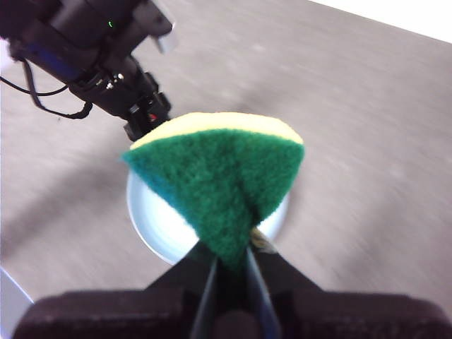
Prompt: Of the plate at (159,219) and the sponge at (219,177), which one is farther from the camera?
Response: The plate

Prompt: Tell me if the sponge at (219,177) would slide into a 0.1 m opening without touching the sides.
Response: Yes

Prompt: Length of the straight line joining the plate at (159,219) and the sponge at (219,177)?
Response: 0.379 m

